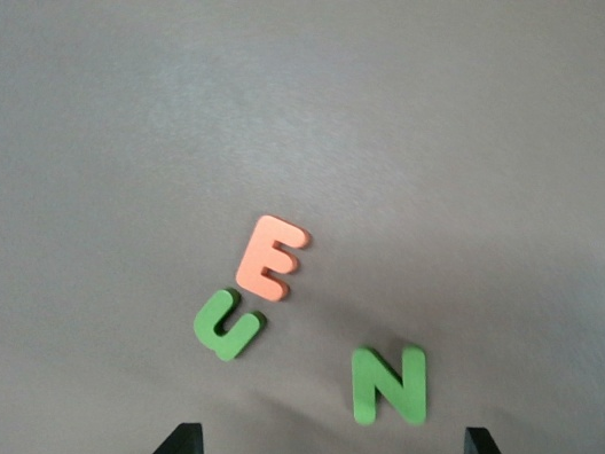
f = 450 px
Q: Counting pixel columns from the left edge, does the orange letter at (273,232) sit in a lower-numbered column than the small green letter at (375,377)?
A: yes
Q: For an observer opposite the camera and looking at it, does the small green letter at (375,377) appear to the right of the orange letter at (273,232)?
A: no
